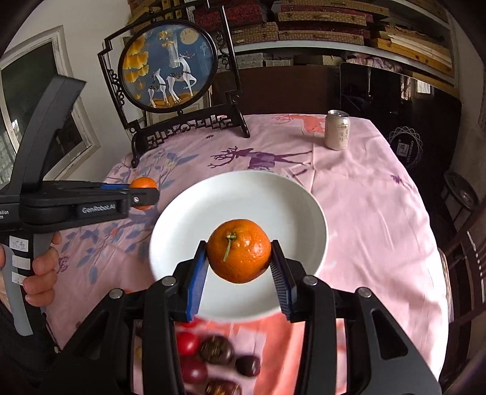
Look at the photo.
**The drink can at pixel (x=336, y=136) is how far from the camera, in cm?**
38.2 cm

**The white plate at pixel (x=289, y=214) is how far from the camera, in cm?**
28.1 cm

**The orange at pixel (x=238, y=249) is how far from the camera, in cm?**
10.2 cm

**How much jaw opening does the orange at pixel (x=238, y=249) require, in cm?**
3.9 cm

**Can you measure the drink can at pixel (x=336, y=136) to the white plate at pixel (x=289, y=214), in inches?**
9.8 in

